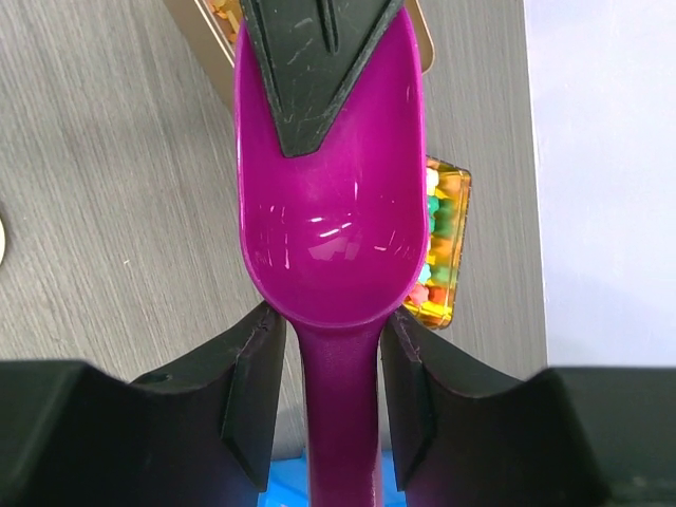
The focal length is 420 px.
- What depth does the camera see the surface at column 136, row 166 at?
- Approx. 307 millimeters
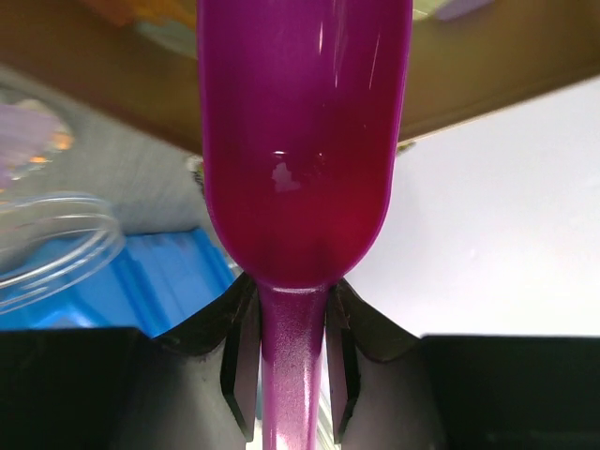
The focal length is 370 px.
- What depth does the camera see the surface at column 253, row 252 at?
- Approx. 110 millimeters
